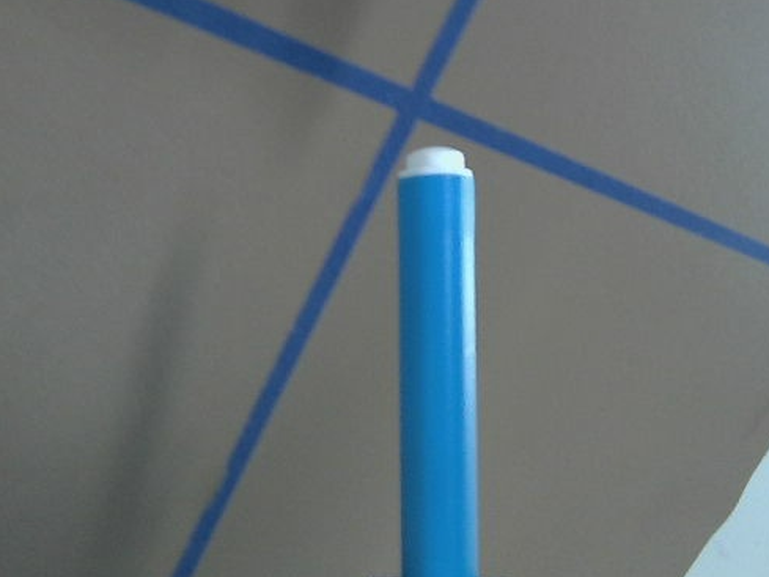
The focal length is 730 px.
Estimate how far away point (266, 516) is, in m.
0.347
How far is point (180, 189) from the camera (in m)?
0.265
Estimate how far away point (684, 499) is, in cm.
50.6
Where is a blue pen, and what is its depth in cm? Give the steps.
Position in the image: (434, 181)
Edge pixels: (400, 377), (475, 377)
Span in the image = 475 - 400 = 75 px
Physical span ≈ 1.4 cm
Distance from the camera = focal length × physical span / span in the image = 730 × 1.4 / 75 = 13.6 cm
